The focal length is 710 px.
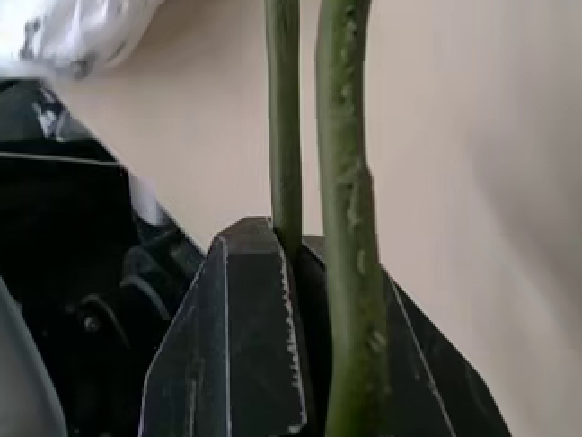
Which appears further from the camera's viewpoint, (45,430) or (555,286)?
(45,430)

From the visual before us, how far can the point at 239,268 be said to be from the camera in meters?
0.073

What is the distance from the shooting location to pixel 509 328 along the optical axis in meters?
0.125

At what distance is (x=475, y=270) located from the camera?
12.8 cm

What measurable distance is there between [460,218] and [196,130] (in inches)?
3.51

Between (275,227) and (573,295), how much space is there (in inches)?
2.03

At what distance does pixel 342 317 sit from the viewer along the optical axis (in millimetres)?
64

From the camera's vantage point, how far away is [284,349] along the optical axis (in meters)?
0.064

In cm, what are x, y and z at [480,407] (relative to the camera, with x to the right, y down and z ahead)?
(1.7, 1.7, 6.5)

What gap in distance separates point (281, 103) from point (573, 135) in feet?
0.149

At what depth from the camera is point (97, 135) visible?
0.258 metres

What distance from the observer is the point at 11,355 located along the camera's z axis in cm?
30.7

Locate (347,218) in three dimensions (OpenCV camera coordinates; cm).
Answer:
(0.5, 0.0, 6.2)

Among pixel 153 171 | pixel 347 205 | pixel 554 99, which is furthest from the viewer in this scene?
pixel 153 171

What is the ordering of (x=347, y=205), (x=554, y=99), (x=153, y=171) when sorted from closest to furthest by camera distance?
(x=347, y=205)
(x=554, y=99)
(x=153, y=171)

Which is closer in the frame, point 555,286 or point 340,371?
point 340,371

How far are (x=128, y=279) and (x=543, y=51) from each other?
1.012ft

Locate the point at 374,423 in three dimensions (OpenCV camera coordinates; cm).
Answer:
(0.7, 1.7, 6.1)

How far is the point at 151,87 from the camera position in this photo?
0.212m

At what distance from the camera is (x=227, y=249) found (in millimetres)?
76

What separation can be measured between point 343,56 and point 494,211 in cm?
7.0

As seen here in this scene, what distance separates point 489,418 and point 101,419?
0.288 m
